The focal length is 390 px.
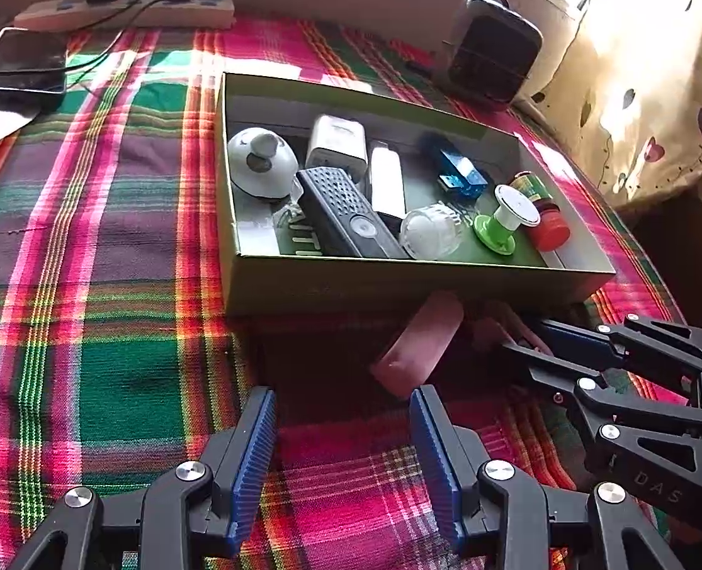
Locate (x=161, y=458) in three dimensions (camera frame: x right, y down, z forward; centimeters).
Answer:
(-6.0, 5.5, 10.4)

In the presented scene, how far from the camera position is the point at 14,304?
4.34 inches

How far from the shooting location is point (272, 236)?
175 millimetres

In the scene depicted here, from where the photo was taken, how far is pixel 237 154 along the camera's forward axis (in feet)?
0.565

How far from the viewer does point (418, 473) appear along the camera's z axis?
0.132 metres

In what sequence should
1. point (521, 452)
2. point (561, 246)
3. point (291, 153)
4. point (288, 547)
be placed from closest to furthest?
point (288, 547) → point (521, 452) → point (291, 153) → point (561, 246)

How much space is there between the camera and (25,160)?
0.151 meters

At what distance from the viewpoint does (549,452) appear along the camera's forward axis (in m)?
0.157

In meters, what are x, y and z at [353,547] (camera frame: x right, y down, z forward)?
(0.001, 0.087, 0.107)

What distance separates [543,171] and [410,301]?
194 millimetres

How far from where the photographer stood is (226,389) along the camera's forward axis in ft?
0.418

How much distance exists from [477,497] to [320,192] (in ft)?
0.453

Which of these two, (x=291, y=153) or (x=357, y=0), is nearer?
(x=291, y=153)

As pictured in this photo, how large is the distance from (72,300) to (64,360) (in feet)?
0.085

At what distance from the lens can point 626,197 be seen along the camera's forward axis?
56.2cm

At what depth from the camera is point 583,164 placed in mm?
577

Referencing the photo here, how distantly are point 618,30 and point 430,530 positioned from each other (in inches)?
29.76

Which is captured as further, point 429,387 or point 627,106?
point 627,106

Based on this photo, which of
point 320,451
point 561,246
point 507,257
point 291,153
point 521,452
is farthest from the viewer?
point 561,246

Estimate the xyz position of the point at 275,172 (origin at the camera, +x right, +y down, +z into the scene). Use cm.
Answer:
(-3.6, -5.4, 18.0)

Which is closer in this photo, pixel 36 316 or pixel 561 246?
pixel 36 316

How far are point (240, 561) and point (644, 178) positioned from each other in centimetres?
77.9

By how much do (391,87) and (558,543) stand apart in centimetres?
39.8
